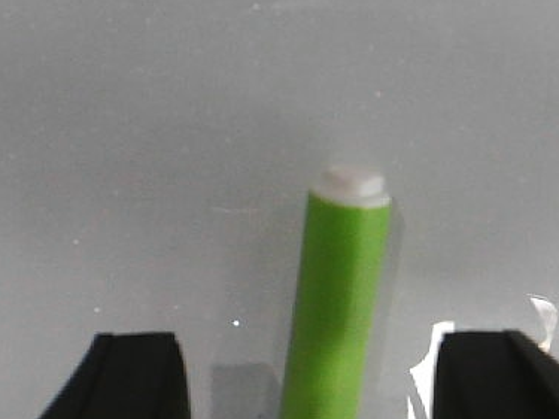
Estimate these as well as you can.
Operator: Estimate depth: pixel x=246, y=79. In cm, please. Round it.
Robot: 14 centimeters
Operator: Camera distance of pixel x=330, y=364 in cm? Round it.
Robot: 14 centimeters
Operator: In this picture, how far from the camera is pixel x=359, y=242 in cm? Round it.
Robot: 14 centimeters
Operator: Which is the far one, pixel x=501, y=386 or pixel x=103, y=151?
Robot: Pixel x=103, y=151
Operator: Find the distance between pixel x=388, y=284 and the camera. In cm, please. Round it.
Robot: 15 centimeters
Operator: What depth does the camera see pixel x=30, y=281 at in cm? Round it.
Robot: 16 centimeters
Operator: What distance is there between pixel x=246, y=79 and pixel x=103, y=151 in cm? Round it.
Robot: 3 centimeters
